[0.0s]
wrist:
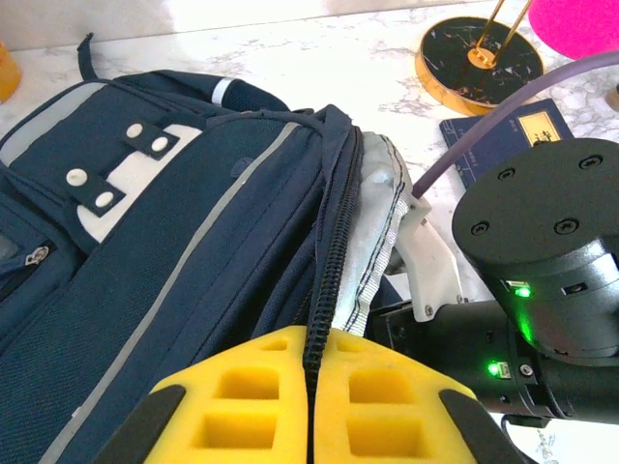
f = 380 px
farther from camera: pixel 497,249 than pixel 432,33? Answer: No
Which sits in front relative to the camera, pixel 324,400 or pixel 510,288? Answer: pixel 324,400
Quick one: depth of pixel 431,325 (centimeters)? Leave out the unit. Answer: 20.0
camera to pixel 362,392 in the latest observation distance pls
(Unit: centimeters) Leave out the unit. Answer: 7.3
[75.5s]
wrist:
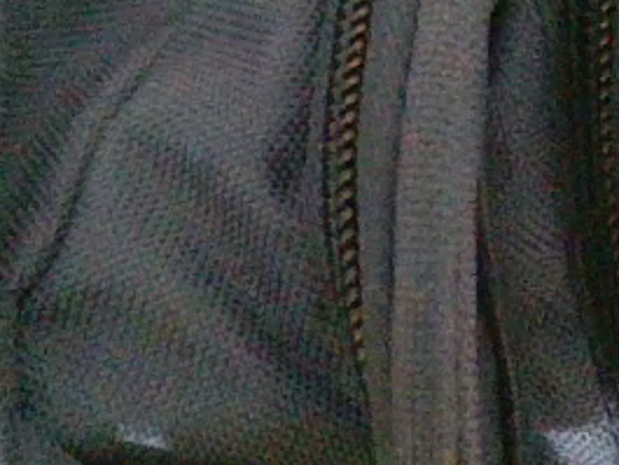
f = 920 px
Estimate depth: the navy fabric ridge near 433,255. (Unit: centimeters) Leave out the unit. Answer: 7.3
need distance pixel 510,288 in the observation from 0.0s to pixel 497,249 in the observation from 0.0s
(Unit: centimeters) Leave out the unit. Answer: 1.4
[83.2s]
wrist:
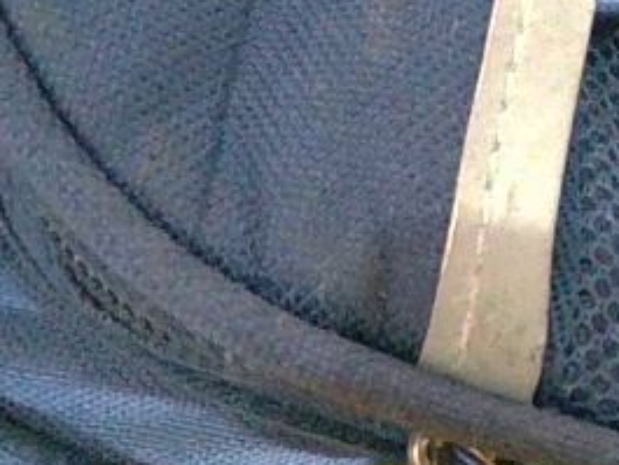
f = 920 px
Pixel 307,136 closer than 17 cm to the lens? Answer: Yes
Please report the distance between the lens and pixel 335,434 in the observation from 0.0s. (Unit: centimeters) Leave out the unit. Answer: 5.4
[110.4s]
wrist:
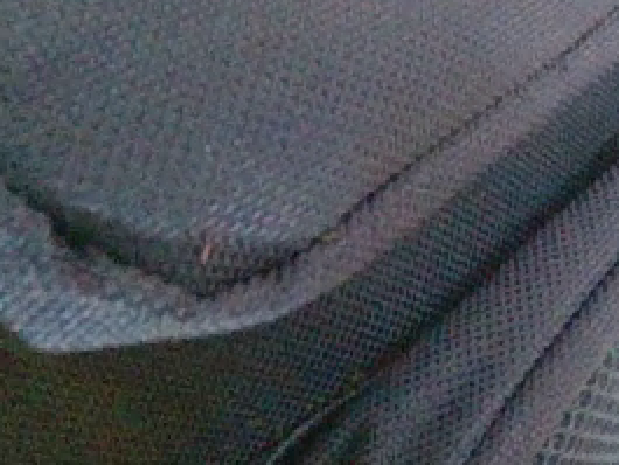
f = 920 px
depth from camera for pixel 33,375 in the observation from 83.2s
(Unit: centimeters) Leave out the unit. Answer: 10.7
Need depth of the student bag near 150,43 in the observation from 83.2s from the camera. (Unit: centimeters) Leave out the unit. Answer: 9.6
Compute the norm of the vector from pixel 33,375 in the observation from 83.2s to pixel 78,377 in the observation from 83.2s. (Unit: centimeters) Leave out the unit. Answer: 0.6
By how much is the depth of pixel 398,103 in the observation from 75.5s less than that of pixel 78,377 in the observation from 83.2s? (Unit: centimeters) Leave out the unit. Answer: 2.9
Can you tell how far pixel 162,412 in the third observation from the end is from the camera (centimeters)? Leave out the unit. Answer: 9.2
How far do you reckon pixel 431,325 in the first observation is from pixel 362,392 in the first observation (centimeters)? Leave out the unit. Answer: 14.0
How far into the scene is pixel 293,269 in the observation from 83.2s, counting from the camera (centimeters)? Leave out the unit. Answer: 8.9
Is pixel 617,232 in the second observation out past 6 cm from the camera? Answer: Yes
